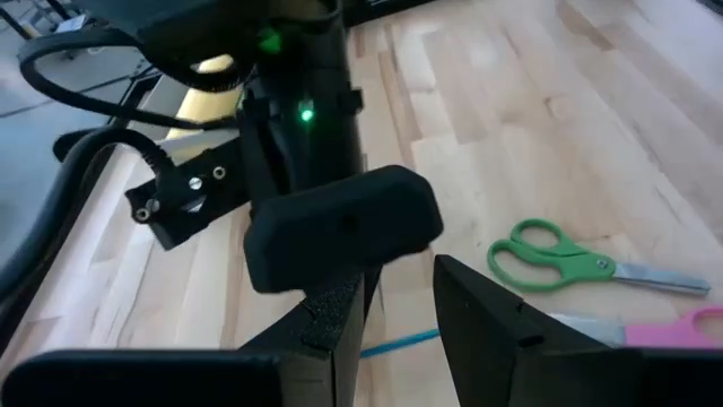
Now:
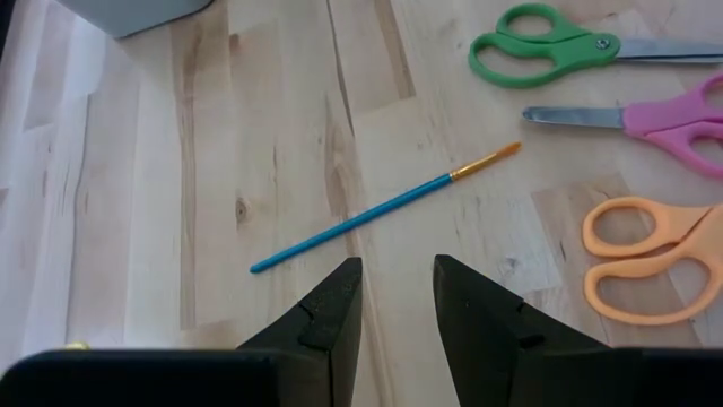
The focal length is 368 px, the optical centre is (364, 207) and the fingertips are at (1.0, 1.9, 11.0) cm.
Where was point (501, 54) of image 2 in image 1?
[516, 259]
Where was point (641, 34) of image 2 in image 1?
[633, 258]
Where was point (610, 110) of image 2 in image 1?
[612, 324]
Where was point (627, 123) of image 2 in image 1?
[629, 341]
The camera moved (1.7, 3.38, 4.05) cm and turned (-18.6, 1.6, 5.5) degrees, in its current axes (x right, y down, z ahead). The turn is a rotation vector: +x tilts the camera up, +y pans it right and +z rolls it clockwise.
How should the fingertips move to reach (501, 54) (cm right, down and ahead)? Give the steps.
Match in image 1: (516, 259)
Lens distortion: small
With the camera's turn undone = (516, 259) rotated by (18.6, -1.6, -5.5) degrees = (504, 124)
Disparity in y = 124 - 54 = 70 px
Pixels from centre = 124 - 207 = -83 px
Depth = (focal length × move down - pixels from centre × move ahead) / disparity = (368 × 3.38 - (-83) × 4.05) / 70 = (1243.84 - (-336.15)) / 70 = 1579.99 / 70 = 22.6 cm
Right of the camera = (x - centre x) × depth / focal length = (501 - 364) × 22.6 / 368 = 8.4 cm
Down from the camera = (y - centre y) × depth / focal length = (54 - 207) × 22.6 / 368 = -9.4 cm
Offset = (right, down, depth) - fingertips = (8.4, -9.4, 22.6) - (1.0, 1.9, 11.0) = (7.4, -11.3, 11.6) cm
If I closed now, would that point be between the fingertips? no
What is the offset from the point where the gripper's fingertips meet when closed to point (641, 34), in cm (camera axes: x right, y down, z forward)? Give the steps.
Match in image 1: (633, 258)
Lens distortion: small
With the camera's turn undone = (633, 258) rotated by (18.6, -1.6, -5.5) degrees = (620, 112)
Disparity in y = 112 - 34 = 78 px
Pixels from centre = 112 - 207 = -95 px
Depth = (focal length × move down - pixels from centre × move ahead) / disparity = (368 × 3.38 - (-95) × 4.05) / 78 = (1243.84 - (-384.75)) / 78 = 1628.59 / 78 = 20.9 cm
Right of the camera ≈ 16.0 cm
Down from the camera ≈ -9.9 cm
Offset = (right, down, depth) - fingertips = (16.0, -9.9, 20.9) - (1.0, 1.9, 11.0) = (15.0, -11.8, 9.9) cm
If I closed now, would that point be between the fingertips? no
